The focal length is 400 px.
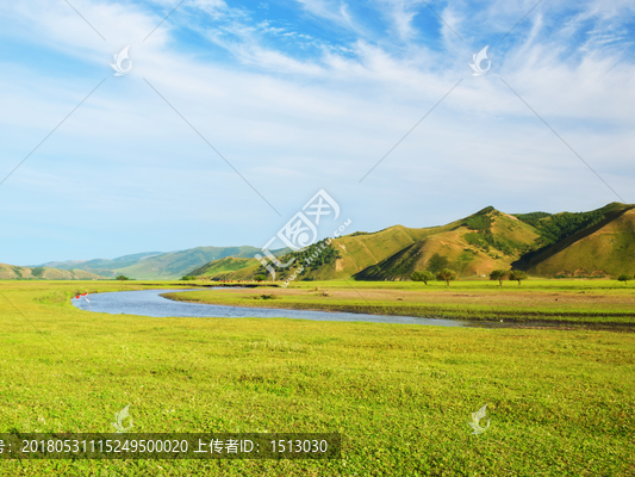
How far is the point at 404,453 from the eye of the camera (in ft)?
36.1

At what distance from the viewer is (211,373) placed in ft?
61.4

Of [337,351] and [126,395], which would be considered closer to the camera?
[126,395]

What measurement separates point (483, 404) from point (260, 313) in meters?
52.6

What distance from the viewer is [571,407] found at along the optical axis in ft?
49.1

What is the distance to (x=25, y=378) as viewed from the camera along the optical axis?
16588 millimetres

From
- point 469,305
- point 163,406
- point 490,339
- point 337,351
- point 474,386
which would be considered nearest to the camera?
point 163,406

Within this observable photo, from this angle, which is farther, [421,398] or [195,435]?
[421,398]

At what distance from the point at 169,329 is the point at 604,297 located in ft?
247

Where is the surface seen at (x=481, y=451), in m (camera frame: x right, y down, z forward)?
(4.56, 5.93, 11.24)

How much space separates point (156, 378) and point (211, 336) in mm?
12579

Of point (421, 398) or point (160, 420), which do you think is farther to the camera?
point (421, 398)

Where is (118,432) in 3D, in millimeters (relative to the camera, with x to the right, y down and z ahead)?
(-5915, 5770, 11610)

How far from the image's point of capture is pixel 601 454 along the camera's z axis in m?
11.4

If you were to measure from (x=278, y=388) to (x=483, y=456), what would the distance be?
335 inches

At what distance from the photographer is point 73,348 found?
75.4 feet

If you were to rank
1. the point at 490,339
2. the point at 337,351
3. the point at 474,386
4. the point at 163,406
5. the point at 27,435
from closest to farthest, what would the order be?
the point at 27,435 → the point at 163,406 → the point at 474,386 → the point at 337,351 → the point at 490,339

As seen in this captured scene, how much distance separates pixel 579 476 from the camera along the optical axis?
10184 mm

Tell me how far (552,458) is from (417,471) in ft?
13.0

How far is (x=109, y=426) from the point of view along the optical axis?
39.2 ft

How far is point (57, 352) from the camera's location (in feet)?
72.0

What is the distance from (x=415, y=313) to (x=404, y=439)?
52231 millimetres

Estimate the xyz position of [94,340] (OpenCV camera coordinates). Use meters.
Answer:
(-14.94, 6.87, 26.14)
